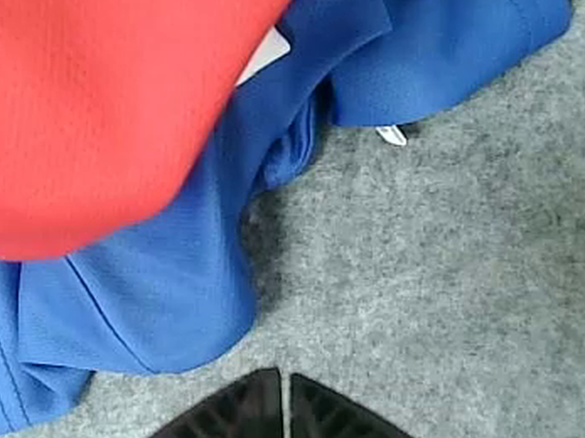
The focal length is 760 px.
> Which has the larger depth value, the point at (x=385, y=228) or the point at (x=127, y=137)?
point at (x=385, y=228)
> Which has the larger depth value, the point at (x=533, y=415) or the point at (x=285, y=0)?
point at (x=533, y=415)
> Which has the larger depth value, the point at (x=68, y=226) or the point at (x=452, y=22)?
point at (x=452, y=22)
